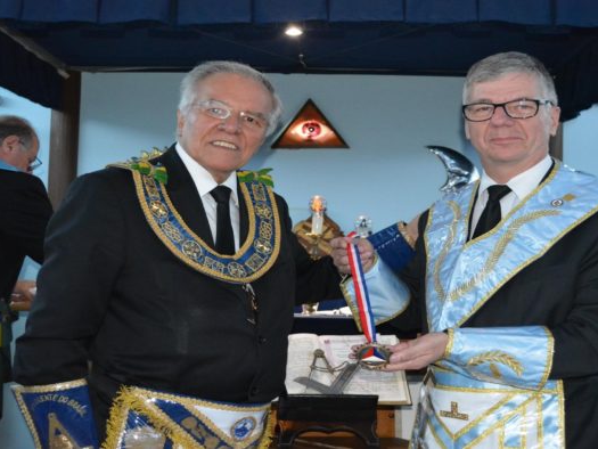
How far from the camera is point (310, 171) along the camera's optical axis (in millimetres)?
5451

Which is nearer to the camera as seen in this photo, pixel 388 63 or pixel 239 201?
pixel 239 201

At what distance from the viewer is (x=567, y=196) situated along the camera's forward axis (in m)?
1.88

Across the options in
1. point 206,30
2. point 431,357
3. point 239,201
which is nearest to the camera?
point 431,357

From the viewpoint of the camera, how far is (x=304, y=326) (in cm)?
373

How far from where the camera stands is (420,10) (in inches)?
119

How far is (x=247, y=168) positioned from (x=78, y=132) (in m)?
1.19

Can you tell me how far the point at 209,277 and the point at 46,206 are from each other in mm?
1465

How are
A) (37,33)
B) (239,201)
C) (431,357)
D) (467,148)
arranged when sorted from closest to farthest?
(431,357)
(239,201)
(37,33)
(467,148)

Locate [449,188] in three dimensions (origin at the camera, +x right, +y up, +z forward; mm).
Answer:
(593, 142, 3109)

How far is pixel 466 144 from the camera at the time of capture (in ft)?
17.7

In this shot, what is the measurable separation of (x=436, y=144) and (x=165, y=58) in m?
1.89

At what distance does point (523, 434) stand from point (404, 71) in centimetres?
383

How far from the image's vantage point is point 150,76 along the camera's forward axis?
553 centimetres

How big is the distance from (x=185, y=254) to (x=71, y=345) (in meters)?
0.31

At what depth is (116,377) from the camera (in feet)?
5.97

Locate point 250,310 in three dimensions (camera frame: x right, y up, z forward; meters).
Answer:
(-0.12, -0.20, 1.90)

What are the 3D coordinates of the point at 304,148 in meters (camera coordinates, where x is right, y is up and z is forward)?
(0.04, 0.52, 5.45)

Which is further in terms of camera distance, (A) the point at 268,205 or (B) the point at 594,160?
(B) the point at 594,160

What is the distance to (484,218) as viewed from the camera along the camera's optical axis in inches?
78.7

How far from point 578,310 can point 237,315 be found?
78 cm

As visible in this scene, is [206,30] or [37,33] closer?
[206,30]

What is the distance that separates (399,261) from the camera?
2.25 metres
